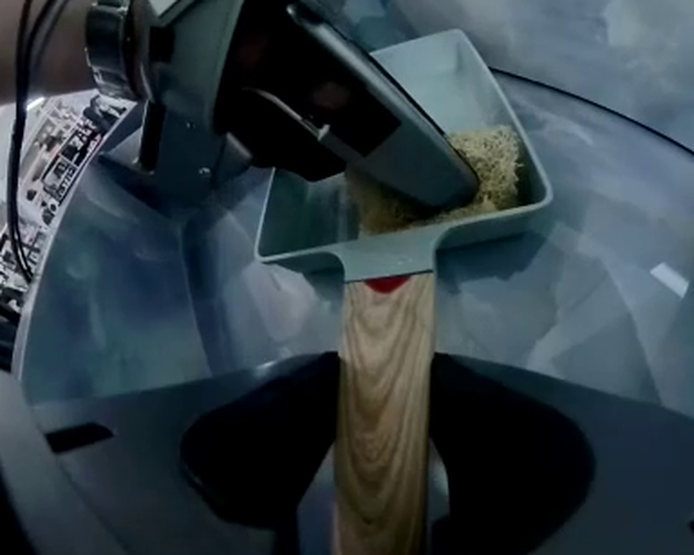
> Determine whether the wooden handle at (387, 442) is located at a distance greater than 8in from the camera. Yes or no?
No.
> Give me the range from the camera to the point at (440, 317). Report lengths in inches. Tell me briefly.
The point at (440, 317) lies at roughly 5in from the camera.
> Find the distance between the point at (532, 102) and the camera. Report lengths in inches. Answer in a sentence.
Along the camera's viewing axis, the point at (532, 102) is 6in out.
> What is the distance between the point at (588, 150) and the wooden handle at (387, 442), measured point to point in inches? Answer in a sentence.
The direct distance between the point at (588, 150) and the wooden handle at (387, 442) works out to 8in.
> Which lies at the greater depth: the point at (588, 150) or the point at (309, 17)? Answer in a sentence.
Between the point at (588, 150) and the point at (309, 17), the greater distance from the camera belongs to the point at (588, 150).
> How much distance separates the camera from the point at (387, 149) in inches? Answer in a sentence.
From the viewpoint of this photo, the point at (387, 149) is 4in away.
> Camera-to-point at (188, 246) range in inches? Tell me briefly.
The camera is separated from the point at (188, 246) by 11in.
